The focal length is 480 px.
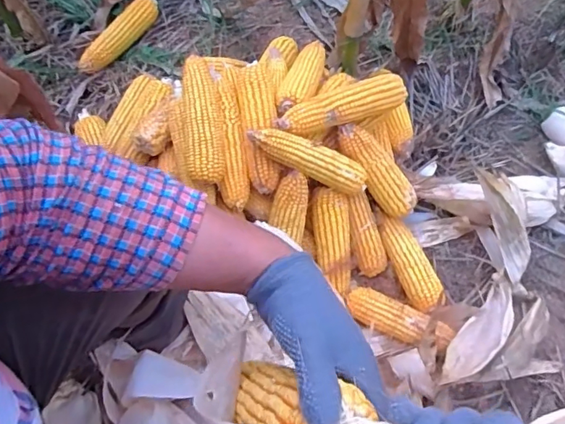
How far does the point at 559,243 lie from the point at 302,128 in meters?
0.55

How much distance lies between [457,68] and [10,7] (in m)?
0.93

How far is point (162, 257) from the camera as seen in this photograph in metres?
0.35

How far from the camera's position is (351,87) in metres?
0.76

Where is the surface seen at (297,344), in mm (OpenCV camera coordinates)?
(11, 84, 318)

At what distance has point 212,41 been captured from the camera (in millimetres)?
1018

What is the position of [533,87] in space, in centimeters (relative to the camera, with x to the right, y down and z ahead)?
(55.0, -27.3, 99.4)

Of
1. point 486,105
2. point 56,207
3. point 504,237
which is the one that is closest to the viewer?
point 56,207

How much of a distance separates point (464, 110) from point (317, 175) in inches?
16.83

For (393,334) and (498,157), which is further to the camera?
(498,157)

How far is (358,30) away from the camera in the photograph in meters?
0.81

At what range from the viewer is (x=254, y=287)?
357 mm

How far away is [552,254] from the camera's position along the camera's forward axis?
2.893 feet

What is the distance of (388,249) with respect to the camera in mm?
837

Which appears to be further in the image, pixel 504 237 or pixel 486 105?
pixel 486 105

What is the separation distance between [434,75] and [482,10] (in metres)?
0.30

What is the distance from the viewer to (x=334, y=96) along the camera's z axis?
73.2 centimetres

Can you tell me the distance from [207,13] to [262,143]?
0.52 meters

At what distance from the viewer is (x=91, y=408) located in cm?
71.1

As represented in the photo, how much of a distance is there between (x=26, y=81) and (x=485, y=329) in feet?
2.41

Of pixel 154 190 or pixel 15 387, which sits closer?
pixel 154 190

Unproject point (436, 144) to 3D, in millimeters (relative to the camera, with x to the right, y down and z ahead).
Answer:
(294, -130, 886)

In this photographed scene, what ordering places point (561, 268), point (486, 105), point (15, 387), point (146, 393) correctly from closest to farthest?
point (15, 387) < point (146, 393) < point (561, 268) < point (486, 105)
